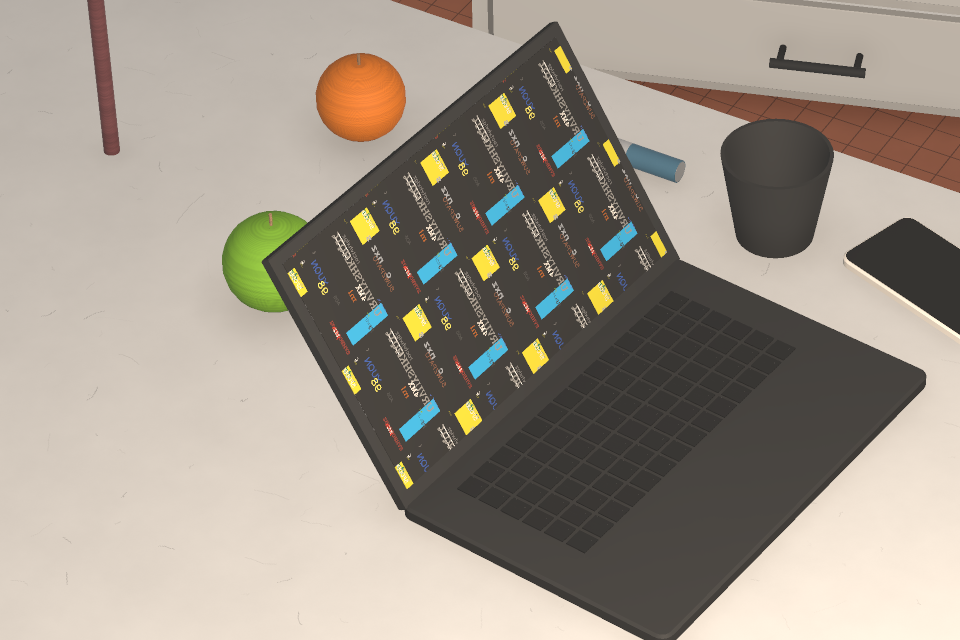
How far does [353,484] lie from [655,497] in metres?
0.216

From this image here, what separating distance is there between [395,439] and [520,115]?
10.65 inches

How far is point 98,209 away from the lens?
3.062m

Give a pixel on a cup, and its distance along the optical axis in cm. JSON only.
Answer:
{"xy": [776, 184], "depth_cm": 302.8}

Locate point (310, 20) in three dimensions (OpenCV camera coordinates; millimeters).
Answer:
(-138, -245, 3240)

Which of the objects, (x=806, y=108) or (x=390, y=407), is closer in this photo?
(x=390, y=407)

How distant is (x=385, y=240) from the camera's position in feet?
9.166

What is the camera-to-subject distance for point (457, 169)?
111.98 inches

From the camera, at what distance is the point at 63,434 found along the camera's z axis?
9.411 feet

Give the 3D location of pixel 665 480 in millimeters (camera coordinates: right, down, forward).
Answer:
(131, 113, 2799)

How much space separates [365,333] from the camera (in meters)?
2.774

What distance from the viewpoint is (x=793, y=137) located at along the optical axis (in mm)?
3004

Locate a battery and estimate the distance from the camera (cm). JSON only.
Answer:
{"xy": [654, 162], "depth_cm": 306.4}

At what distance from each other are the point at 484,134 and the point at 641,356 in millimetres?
200

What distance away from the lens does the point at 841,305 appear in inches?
116.35

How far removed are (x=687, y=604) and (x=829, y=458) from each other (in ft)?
0.585

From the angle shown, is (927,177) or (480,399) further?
(927,177)

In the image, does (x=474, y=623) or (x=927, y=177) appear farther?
(x=927, y=177)

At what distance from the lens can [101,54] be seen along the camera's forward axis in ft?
9.998
